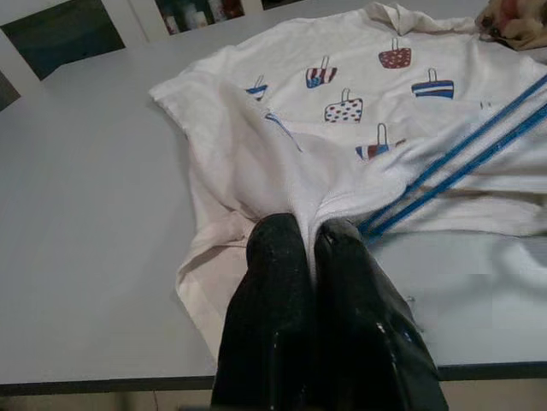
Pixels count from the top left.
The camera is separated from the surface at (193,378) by 6.8 in.
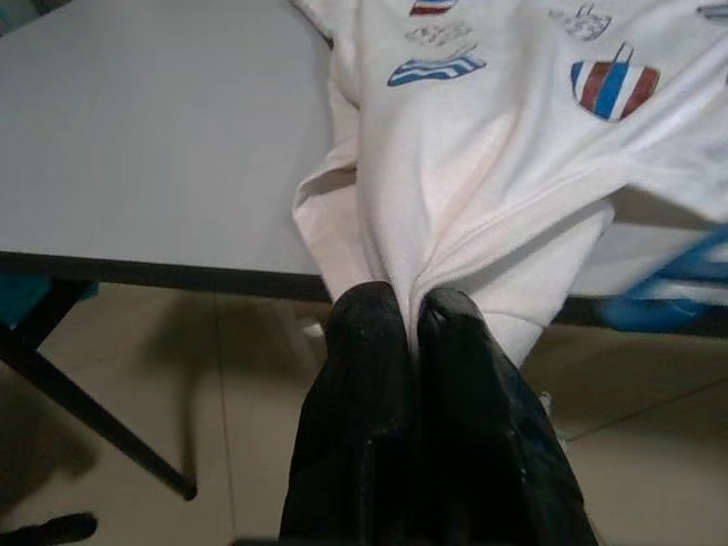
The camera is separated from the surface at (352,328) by 2.9 in.
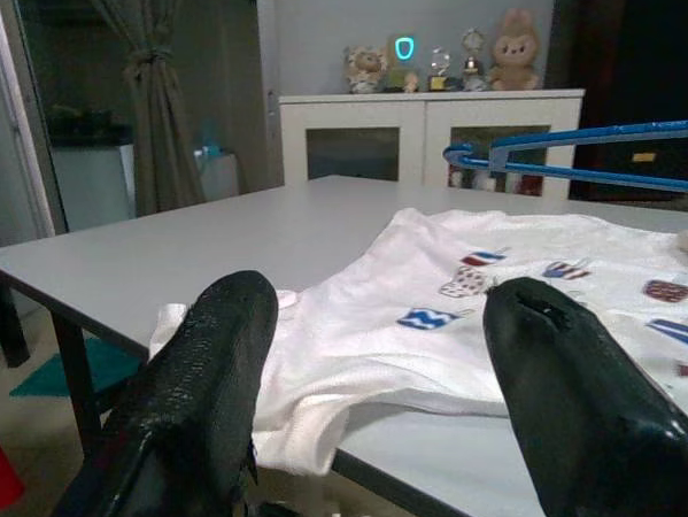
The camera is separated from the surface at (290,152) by 49.7 in.
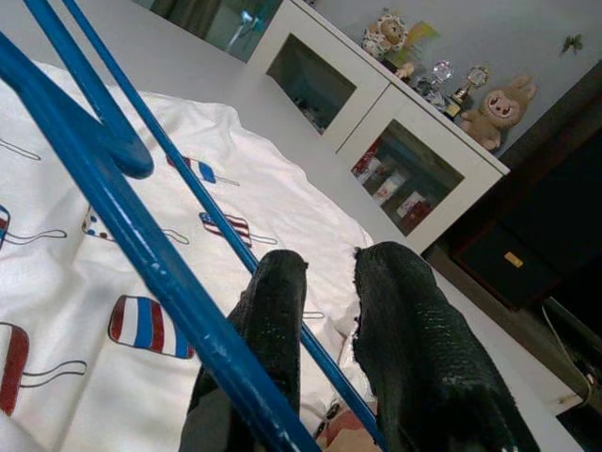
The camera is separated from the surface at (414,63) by 51.1 in.
